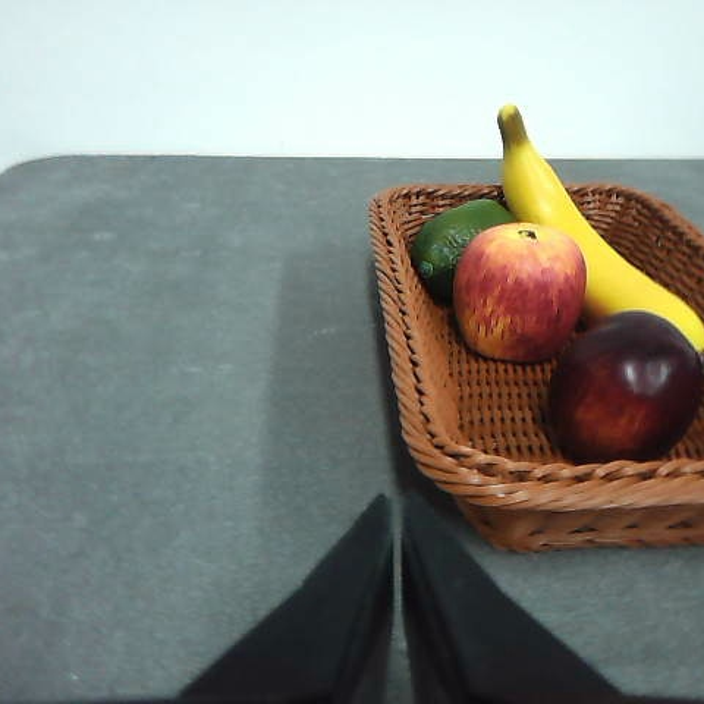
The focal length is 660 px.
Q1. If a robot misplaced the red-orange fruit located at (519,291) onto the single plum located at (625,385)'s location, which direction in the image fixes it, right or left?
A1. left

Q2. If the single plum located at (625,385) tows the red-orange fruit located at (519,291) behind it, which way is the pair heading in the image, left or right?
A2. right

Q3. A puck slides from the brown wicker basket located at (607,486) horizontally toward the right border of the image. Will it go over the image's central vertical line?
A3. no

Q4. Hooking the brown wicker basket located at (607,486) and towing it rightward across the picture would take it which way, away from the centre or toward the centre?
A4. away from the centre

